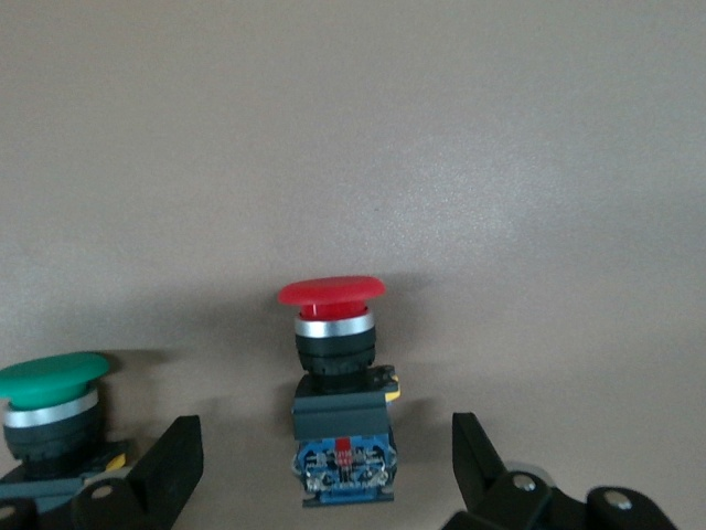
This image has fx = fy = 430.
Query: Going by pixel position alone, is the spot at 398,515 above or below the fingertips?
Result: In the photo, the spot at 398,515 is below the fingertips.
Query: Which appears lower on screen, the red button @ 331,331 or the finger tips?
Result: In the image, the finger tips appear lower than the red button @ 331,331.
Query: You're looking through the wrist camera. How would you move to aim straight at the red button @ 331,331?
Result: That's 0.2 cm right and 3.9 cm up.
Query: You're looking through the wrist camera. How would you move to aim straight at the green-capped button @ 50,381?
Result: That's 9.8 cm left and 2.0 cm up.
